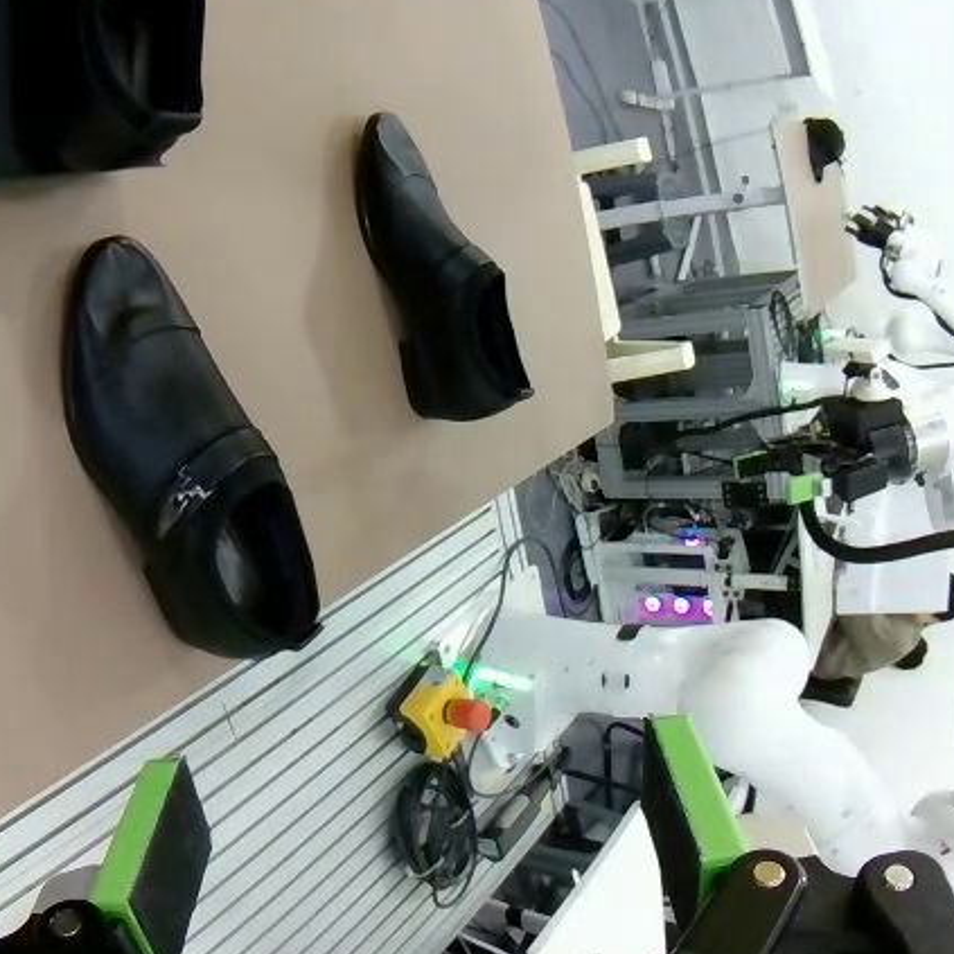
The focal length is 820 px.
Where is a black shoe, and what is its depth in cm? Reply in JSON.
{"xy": [463, 366], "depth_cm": 65.6}
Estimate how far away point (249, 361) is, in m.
0.571
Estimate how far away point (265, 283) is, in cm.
57.7
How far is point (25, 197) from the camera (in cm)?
42.5
